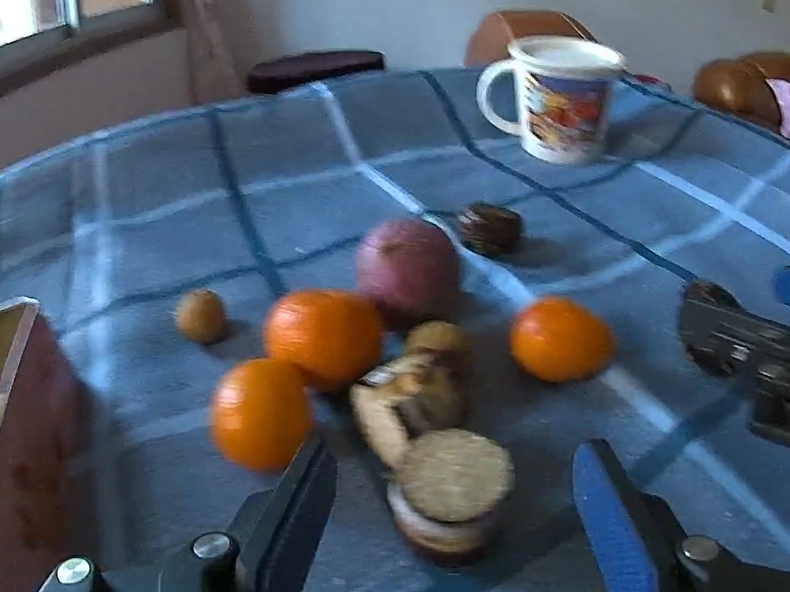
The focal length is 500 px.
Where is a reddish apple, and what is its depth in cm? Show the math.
Location: (408, 271)
Edge pixels: (354, 288), (460, 257)
Size in pixels = √((460 - 354)² + (288 - 257)²) = 110 px
Actual size ≈ 4.7 cm
Distance from the camera = focal length × actual size / size in pixels = 500 × 4.7 / 110 = 21.4 cm
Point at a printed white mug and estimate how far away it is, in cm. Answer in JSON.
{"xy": [557, 101], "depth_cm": 37.2}
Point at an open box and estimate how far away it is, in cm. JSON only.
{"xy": [32, 393], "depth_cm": 14.3}
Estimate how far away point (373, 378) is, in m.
0.166
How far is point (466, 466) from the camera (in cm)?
13.9
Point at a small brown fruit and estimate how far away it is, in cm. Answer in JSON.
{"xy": [201, 316], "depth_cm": 21.3}
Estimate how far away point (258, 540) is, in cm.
7.3
